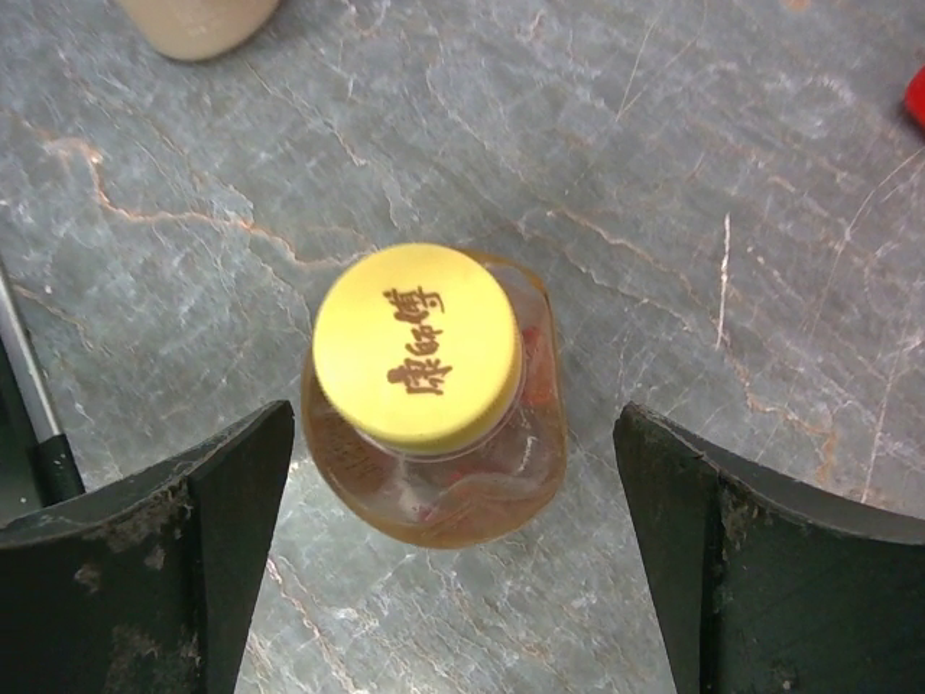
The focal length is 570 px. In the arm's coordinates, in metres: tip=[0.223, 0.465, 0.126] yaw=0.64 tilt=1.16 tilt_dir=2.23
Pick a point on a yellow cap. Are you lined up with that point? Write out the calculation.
Yellow cap: at (415, 347)
Going straight down, the gripper lands at: (452, 415)
Gap right in the picture ≈ -0.001 m
Gap up in the picture ≈ -0.002 m
Picture right, in the arm's axes = (cos(yaw), sin(yaw)) = (cos(0.64), sin(0.64)) = (0.802, 0.597)
Picture up, in the arm's axes = (-sin(yaw), cos(yaw)) = (-0.597, 0.802)
Move = gap right × picture right + gap up × picture up = -0.001 × (0.802, 0.597) + (-0.002) × (-0.597, 0.802) = (0.000, -0.002) m
New position = tip + move = (0.223, 0.465) + (0.000, -0.002) = (0.223, 0.463) m
Distance to move = √(0.000² + (-0.002)²) = 0.002 m
Lined up (within 0.02 m)? 0.002 < 0.02, so yes
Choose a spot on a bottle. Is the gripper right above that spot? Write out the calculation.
Bottle: at (435, 415)
Going straight down, the gripper lands at: (452, 415)
Gap right in the picture ≈ 0.002 m
Gap up in the picture ≈ -0.011 m
Picture right, in the arm's axes = (cos(yaw), sin(yaw)) = (cos(0.64), sin(0.64)) = (0.802, 0.597)
Picture up, in the arm's axes = (-sin(yaw), cos(yaw)) = (-0.597, 0.802)
Move = gap right × picture right + gap up × picture up = 0.002 × (0.802, 0.597) + (-0.011) × (-0.597, 0.802) = (0.008, -0.008) m
New position = tip + move = (0.223, 0.465) + (0.008, -0.008) = (0.231, 0.457) m
Distance to move = √(0.008² + (-0.008)²) = 0.011 m
Lined up (within 0.02 m)? 0.011 < 0.02, so yes
